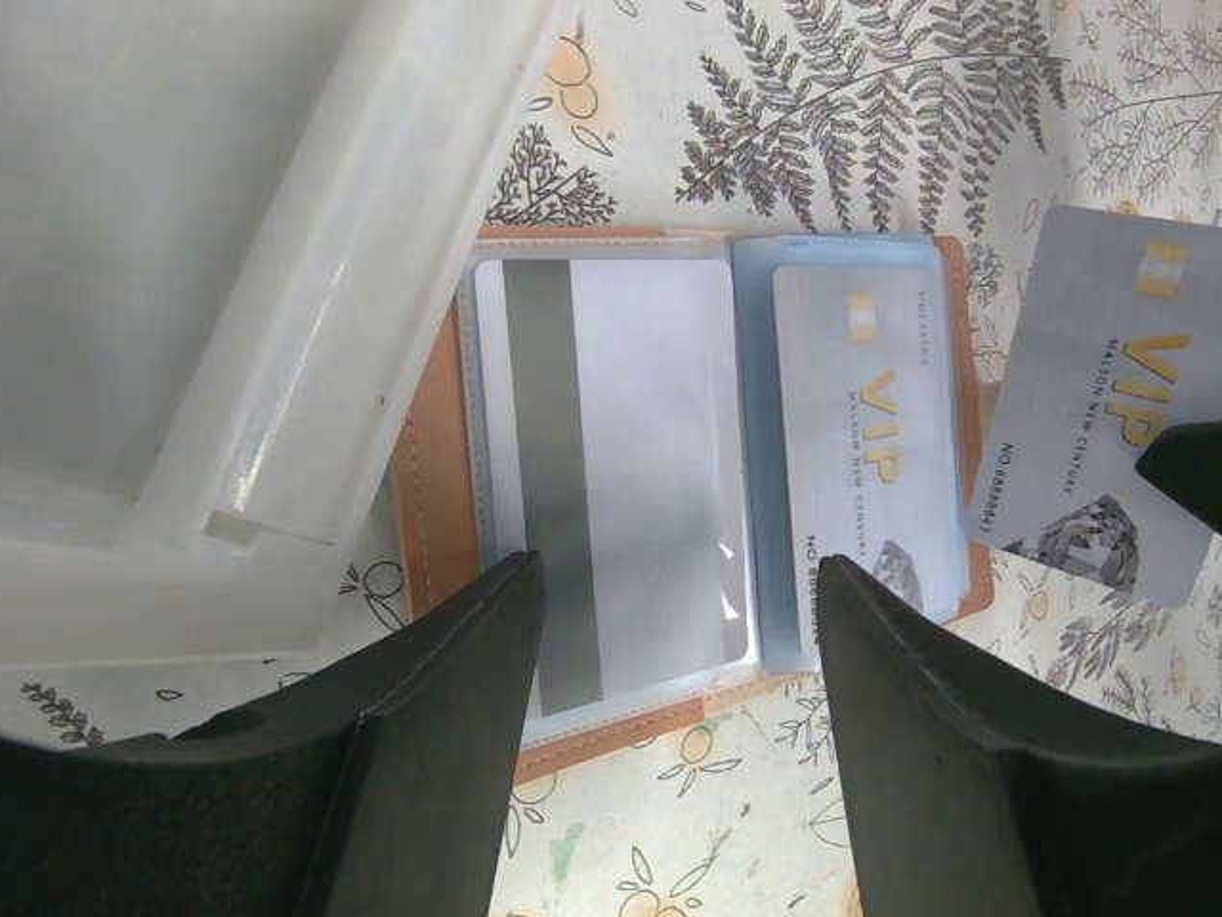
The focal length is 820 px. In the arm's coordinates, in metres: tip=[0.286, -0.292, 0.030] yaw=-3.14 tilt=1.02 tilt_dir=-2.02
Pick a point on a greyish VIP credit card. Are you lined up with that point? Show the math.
Greyish VIP credit card: pixel (1163, 300)
Where the gripper would land, going straight down: (640, 563)
Gap right in the picture ~ 0.101 m
Gap up in the picture ~ 0.055 m
Picture right, in the arm's axes = (cos(yaw), sin(yaw)) = (cos(-3.14), sin(-3.14)) = (-1.000, -0.002)
Picture up, in the arm's axes = (-sin(yaw), cos(yaw)) = (0.002, -1.000)
Move = gap right * picture right + gap up * picture up = 0.101 * (-1.000, -0.002) + 0.055 * (0.002, -1.000) = (-0.101, -0.055) m
Target = tip + move = (0.286, -0.292) + (-0.101, -0.055) = (0.185, -0.347) m
Length of the move = sqrt((-0.101)**2 + (-0.055)**2) = 0.115 m
Lined up (within 0.02 m)? 0.115 >= 0.02, so no
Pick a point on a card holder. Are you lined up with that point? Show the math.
Card holder: pixel (443, 507)
Where the gripper would land, going straight down: (640, 563)
Gap right in the picture ~ -0.037 m
Gap up in the picture ~ 0.011 m
Picture right, in the arm's axes = (cos(yaw), sin(yaw)) = (cos(-3.14), sin(-3.14)) = (-1.000, -0.002)
Picture up, in the arm's axes = (-sin(yaw), cos(yaw)) = (0.002, -1.000)
Move = gap right * picture right + gap up * picture up = -0.037 * (-1.000, -0.002) + 0.011 * (0.002, -1.000) = (0.037, -0.011) m
Target = tip + move = (0.286, -0.292) + (0.037, -0.011) = (0.323, -0.303) m
Length of the move = sqrt(0.037**2 + (-0.011)**2) = 0.039 m
Lined up (within 0.02 m)? 0.039 >= 0.02, so no
